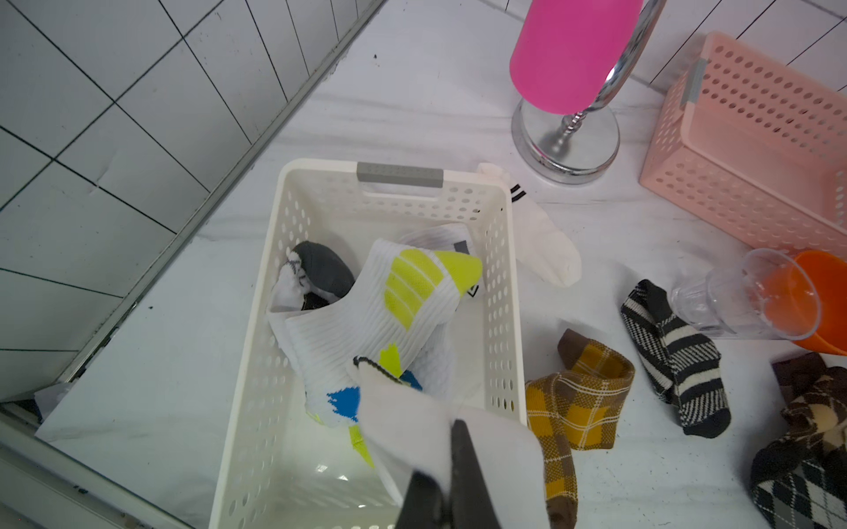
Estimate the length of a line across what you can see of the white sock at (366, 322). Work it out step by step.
Physical span ~ 14.2 cm
Opposite edges: (305, 387), (434, 251)
Span in the image = sqrt((434 - 305)**2 + (387 - 251)**2) = 187 px
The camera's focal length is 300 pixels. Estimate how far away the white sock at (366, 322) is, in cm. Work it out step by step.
Depth = focal length * physical span / span in the image = 300 * 14.2 / 187 = 22.8 cm
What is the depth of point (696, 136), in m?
0.435
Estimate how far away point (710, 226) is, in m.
0.398
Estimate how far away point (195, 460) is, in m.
0.255
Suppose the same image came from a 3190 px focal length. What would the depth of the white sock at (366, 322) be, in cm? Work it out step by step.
Depth = focal length * physical span / span in the image = 3190 * 14.2 / 187 = 242.2 cm
